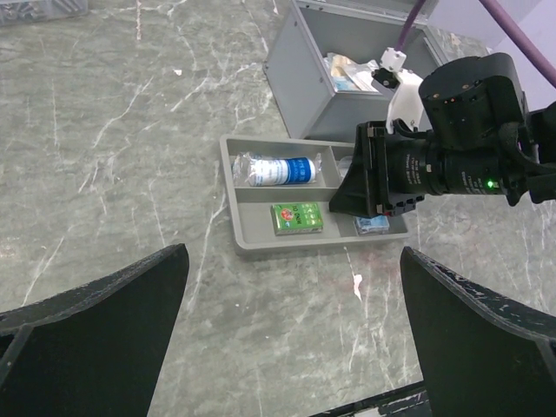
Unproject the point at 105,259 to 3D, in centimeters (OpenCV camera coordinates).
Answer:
(-16.1, 4.8, 36.5)

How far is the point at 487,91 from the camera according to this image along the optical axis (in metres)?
0.263

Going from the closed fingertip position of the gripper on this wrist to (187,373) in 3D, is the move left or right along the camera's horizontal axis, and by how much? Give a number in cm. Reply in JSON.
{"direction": "left", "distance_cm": 8.7}

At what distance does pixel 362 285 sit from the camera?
0.451m

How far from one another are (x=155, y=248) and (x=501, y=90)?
33.6 centimetres

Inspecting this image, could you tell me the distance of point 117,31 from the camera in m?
0.501

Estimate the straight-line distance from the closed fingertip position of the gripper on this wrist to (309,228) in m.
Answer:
0.294

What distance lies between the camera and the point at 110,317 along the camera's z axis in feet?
0.312

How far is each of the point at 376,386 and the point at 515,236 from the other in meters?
0.390

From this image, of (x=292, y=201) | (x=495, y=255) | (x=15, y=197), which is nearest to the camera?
(x=15, y=197)

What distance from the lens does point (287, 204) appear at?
1.459 ft

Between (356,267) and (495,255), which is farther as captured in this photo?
(495,255)

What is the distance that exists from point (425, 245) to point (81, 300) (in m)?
0.500

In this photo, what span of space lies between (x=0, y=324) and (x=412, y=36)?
0.656m

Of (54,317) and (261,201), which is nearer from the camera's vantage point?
(54,317)

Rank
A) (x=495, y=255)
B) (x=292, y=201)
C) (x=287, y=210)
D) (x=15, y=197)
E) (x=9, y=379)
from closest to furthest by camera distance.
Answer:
(x=9, y=379)
(x=15, y=197)
(x=287, y=210)
(x=292, y=201)
(x=495, y=255)

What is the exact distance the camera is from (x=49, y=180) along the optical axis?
1.253ft

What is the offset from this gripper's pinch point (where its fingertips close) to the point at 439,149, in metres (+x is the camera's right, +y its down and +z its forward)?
(0.141, -0.072, 0.181)

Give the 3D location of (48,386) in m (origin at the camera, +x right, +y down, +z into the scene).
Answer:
(-0.043, 0.034, 0.074)

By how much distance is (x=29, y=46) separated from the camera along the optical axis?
445mm

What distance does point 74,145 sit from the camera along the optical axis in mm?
408

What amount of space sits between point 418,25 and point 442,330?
607 millimetres

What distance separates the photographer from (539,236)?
2.063 feet

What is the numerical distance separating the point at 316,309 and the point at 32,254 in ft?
0.912

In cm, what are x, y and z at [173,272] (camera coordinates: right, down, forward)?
(-3.7, 2.3, 13.6)

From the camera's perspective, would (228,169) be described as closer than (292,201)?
Yes

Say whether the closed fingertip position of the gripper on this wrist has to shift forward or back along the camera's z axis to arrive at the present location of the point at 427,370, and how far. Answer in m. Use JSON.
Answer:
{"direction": "back", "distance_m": 0.038}
